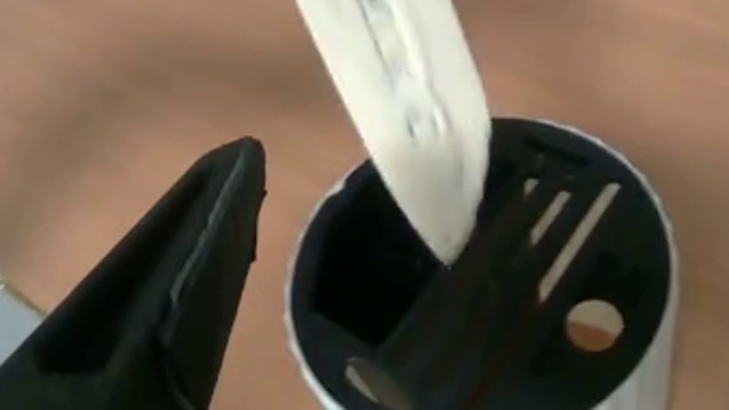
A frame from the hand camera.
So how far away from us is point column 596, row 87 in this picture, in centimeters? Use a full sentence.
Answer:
Measured from the camera, point column 596, row 87 is 57.0 centimetres away.
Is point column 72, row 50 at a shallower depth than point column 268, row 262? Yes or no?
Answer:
no
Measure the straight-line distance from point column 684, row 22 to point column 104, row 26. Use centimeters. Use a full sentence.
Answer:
The vector from point column 684, row 22 to point column 104, row 26 has a length of 61.7 centimetres.
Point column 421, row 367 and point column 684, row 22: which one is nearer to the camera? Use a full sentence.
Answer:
Looking at point column 421, row 367 and point column 684, row 22, what sits nearer the lens is point column 421, row 367.
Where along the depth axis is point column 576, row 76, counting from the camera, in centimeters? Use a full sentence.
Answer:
Point column 576, row 76 sits 58.3 centimetres from the camera.
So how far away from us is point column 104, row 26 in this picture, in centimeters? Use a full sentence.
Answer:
In this image, the depth of point column 104, row 26 is roughly 82.8 centimetres.
